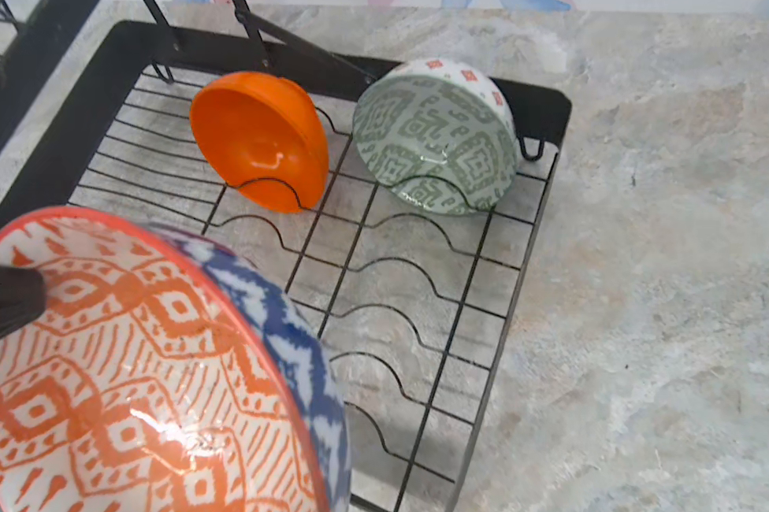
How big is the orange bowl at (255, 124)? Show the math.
Actual size ≈ 11.3 cm
Edge pixels: (236, 73), (290, 212)
Apparent size = √((290 - 236)² + (212 - 73)²) = 149 px
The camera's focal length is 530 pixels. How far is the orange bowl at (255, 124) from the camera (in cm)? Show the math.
Distance from the camera = focal length × actual size / apparent size = 530 × 11.3 / 149 = 40.2 cm
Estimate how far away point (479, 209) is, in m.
0.388
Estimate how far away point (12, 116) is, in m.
0.210
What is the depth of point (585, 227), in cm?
39.2
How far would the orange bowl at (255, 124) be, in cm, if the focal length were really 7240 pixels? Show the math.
Distance from the camera = focal length × actual size / apparent size = 7240 × 11.3 / 149 = 549.1 cm
